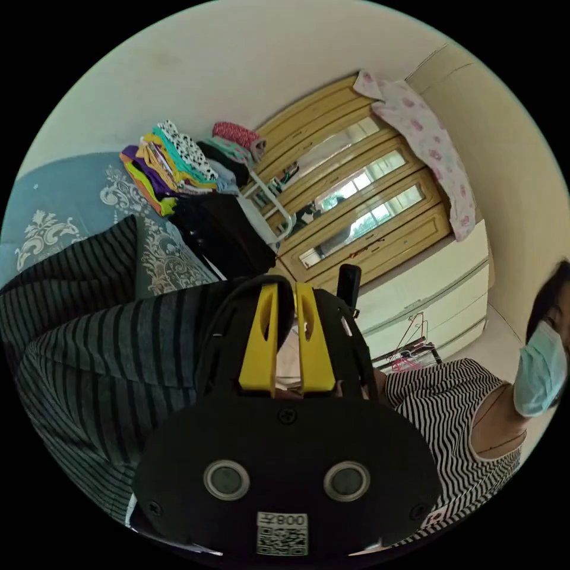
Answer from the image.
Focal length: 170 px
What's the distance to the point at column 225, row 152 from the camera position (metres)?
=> Looks like 0.939 m.
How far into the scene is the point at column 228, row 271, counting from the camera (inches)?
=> Maybe 30.3 in.
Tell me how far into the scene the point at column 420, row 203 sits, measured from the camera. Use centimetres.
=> 158.6 cm, roughly.
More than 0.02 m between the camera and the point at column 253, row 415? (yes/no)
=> yes
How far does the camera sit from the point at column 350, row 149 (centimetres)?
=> That's 145.6 cm.
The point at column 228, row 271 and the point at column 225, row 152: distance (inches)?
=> I'd say 38.1 in.
